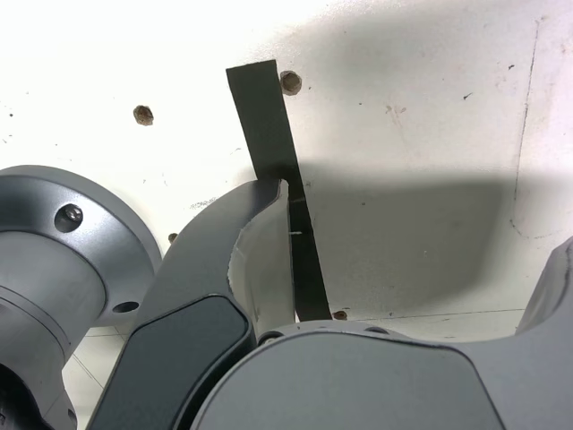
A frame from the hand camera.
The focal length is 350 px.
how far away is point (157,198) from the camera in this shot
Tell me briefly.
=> Point (157,198) sits about 17.1 cm away.
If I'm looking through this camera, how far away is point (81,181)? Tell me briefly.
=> About 16.6 cm from the camera.
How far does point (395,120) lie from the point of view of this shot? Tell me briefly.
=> Maybe 14.1 cm.
